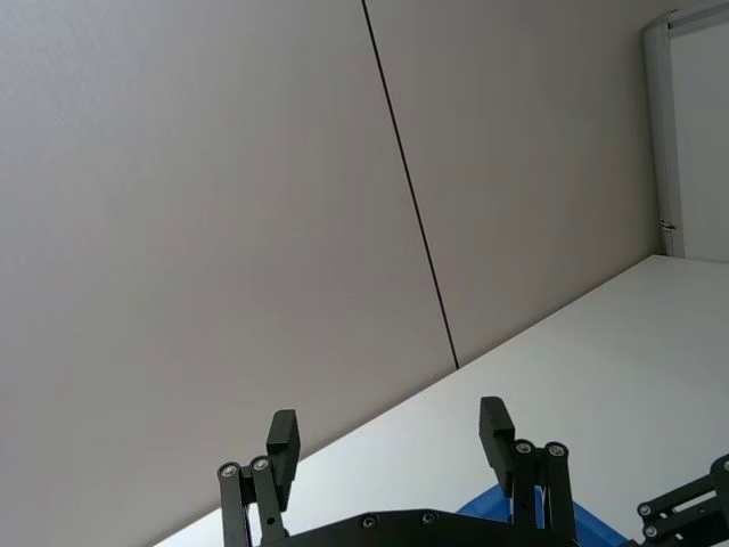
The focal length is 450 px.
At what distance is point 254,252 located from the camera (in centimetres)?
47.4

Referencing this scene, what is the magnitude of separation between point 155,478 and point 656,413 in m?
0.52

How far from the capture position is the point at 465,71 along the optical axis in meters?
0.55

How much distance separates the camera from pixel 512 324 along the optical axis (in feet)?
2.13

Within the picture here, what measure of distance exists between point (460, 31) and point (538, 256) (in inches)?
12.68

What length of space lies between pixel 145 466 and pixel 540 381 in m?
0.45

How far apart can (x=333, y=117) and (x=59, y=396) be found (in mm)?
385

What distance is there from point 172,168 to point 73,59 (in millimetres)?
115

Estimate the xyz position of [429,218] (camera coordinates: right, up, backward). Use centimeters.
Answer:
(7.9, 6.1, -56.1)

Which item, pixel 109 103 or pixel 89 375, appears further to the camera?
pixel 89 375

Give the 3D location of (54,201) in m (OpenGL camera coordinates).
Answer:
(-0.274, 0.058, -0.390)

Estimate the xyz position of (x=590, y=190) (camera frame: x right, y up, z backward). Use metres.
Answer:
(0.338, 0.115, -0.673)

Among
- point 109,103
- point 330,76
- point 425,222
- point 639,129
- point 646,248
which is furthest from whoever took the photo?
point 646,248

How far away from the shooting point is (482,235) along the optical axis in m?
0.60

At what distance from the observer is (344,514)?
1.426 ft

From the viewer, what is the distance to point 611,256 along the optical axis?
0.72 metres

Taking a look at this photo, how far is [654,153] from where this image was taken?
71.0 centimetres

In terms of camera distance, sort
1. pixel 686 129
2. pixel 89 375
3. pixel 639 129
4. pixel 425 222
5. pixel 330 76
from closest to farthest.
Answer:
pixel 89 375 < pixel 330 76 < pixel 425 222 < pixel 686 129 < pixel 639 129

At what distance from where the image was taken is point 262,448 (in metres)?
0.51

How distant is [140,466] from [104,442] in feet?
0.15

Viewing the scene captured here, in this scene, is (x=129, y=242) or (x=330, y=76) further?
(x=330, y=76)

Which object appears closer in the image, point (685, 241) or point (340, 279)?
point (340, 279)

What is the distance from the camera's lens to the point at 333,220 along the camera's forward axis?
50.6cm
